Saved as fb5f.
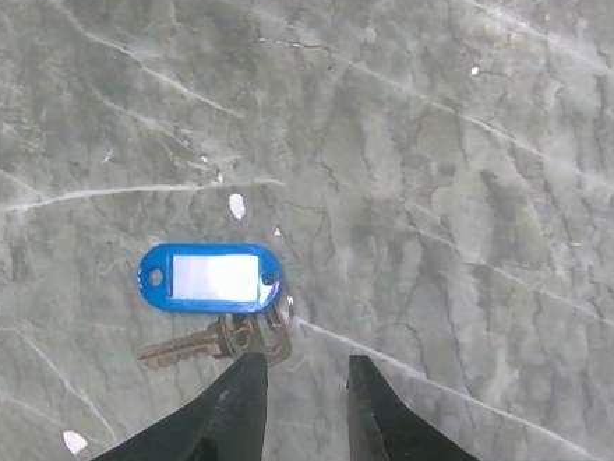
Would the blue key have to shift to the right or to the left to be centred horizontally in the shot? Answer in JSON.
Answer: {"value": "right"}
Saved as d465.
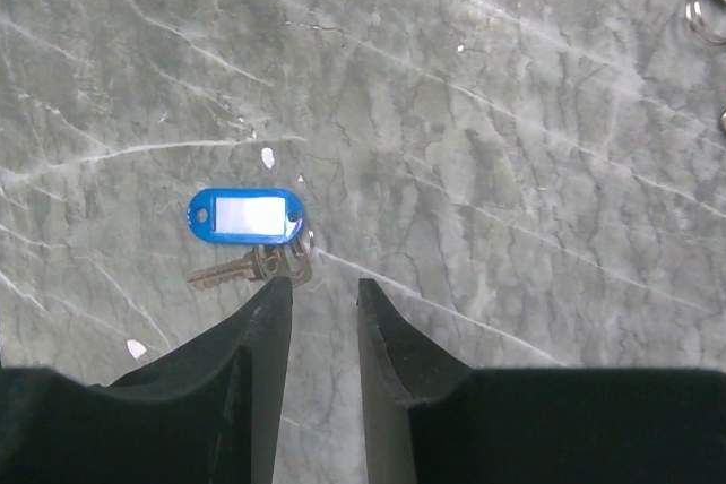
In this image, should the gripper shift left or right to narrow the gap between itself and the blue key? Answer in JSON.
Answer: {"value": "left"}
